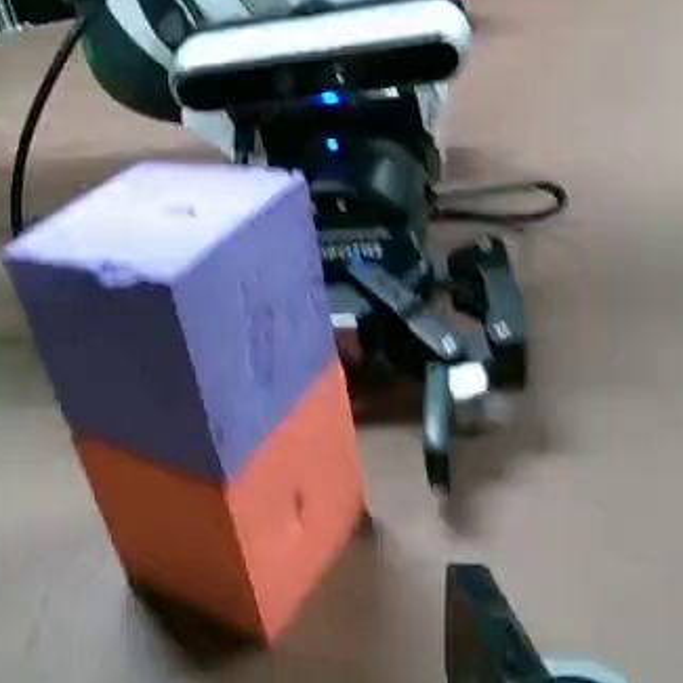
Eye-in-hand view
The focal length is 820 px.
The straight-line distance between the gripper tips and the purple block @ (173, 291) is 0.059 m.
Counting only the direction the gripper points, the orange block @ (238, 549) is ahead of the jaw tips by 0.058 m.
Centering the tool tip on the orange block @ (238, 549) calls for a sideways translation of 0.003 m right.
